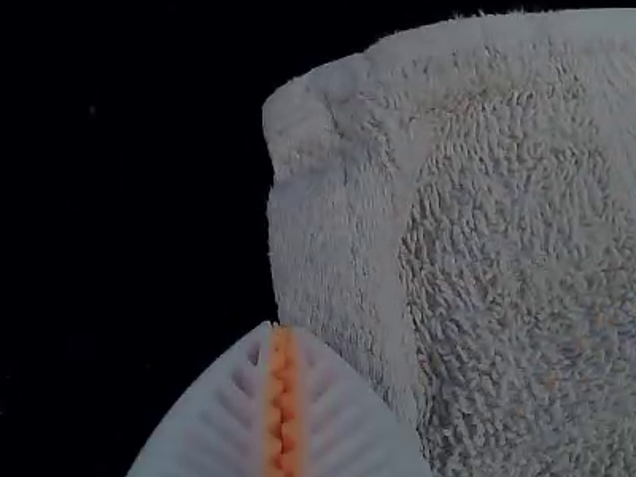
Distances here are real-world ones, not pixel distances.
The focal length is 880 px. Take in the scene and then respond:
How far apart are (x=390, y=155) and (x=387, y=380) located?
0.04 meters

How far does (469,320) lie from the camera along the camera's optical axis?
13.0cm

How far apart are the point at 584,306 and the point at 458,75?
4.3 centimetres

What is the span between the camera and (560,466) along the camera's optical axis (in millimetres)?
123

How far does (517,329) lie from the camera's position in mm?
130

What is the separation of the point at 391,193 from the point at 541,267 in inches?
1.04

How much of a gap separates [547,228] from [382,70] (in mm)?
37

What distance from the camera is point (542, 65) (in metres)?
0.14

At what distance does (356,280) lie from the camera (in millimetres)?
130

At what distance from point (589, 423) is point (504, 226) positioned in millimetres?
34

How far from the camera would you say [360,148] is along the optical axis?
0.450ft

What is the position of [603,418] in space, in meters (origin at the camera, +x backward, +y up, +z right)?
(-0.126, -0.028, 0.044)

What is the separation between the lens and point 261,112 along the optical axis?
0.14 m

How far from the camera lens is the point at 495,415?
0.410 ft

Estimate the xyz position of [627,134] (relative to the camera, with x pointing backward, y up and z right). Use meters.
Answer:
(-0.141, 0.017, 0.053)

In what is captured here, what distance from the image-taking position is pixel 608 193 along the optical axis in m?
0.14

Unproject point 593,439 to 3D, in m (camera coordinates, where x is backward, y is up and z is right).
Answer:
(-0.124, -0.031, 0.042)
